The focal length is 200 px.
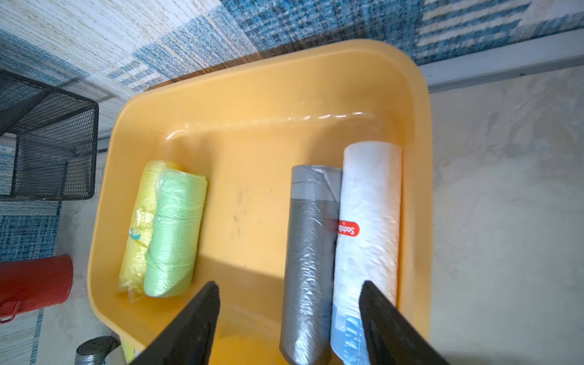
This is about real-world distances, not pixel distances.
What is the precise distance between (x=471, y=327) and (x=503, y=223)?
0.075 metres

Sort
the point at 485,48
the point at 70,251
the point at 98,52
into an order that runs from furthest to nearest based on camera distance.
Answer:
1. the point at 70,251
2. the point at 98,52
3. the point at 485,48

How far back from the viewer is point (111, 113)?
1.146ft

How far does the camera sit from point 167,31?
0.621 ft

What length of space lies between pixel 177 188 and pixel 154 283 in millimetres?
103

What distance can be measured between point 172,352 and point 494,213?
20.9 cm

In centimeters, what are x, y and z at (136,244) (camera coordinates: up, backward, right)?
(-7.4, -25.6, -19.1)

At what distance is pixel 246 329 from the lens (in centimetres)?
21.1

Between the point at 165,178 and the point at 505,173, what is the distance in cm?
31.0

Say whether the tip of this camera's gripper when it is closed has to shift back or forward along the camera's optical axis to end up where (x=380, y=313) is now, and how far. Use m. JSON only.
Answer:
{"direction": "back", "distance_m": 0.019}

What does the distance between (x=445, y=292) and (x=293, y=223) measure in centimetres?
12.6

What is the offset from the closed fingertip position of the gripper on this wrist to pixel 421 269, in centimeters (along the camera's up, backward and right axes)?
(0.8, -1.1, 6.9)

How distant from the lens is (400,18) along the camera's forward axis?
0.163 meters

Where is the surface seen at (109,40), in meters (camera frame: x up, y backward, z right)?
(0.130, -0.204, -0.178)

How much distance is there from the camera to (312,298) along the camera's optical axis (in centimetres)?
16.3

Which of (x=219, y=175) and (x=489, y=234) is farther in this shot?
(x=219, y=175)

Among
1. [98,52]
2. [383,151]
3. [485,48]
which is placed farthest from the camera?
[98,52]

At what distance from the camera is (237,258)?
0.244 meters

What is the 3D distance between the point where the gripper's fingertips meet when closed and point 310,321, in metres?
0.085

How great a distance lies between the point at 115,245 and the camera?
10.53 inches

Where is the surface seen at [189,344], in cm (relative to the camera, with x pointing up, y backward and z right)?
(-5.2, -7.0, -3.4)

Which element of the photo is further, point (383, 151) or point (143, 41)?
point (143, 41)

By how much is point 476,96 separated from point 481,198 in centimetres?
7.7

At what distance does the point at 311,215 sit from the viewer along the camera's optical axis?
16.7 cm

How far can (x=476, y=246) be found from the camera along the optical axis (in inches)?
6.03

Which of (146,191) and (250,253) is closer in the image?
(250,253)

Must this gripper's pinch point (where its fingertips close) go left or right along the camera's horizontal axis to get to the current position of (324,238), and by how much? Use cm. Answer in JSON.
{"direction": "right", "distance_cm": 2.8}
